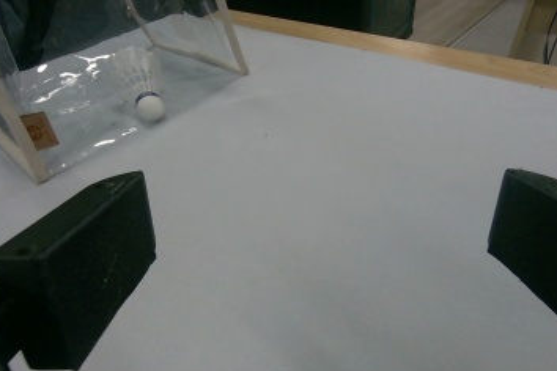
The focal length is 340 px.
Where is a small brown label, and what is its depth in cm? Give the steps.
Position in the image: (35, 129)
Edge pixels: (31, 114), (47, 146)
Size in pixels = sqrt((47 - 31)**2 + (146 - 114)**2) = 36 px
Real size ~ 2.9 cm
Depth = focal length * real size / size in pixels = 340 * 2.9 / 36 = 27.4 cm
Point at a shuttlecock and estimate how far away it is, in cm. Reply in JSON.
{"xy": [142, 82], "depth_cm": 35.3}
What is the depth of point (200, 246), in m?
0.235
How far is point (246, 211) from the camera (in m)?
0.254
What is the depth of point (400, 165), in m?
0.273
